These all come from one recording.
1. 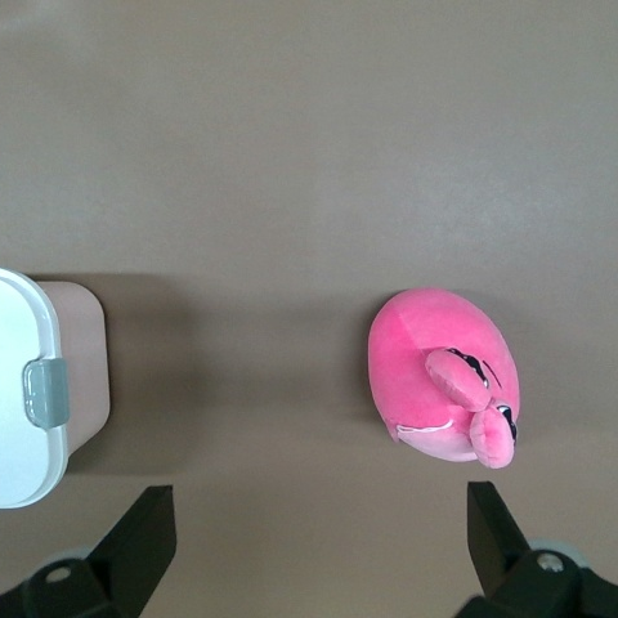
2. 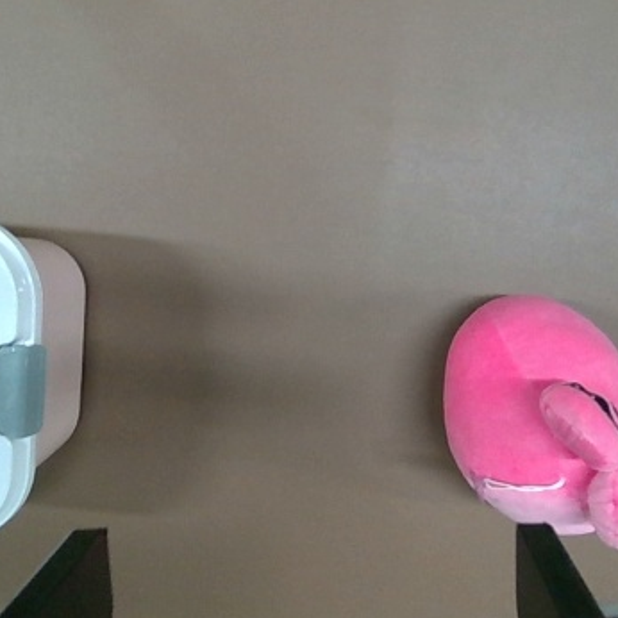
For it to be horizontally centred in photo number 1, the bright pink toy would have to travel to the left.
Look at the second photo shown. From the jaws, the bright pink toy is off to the right as seen in the photo.
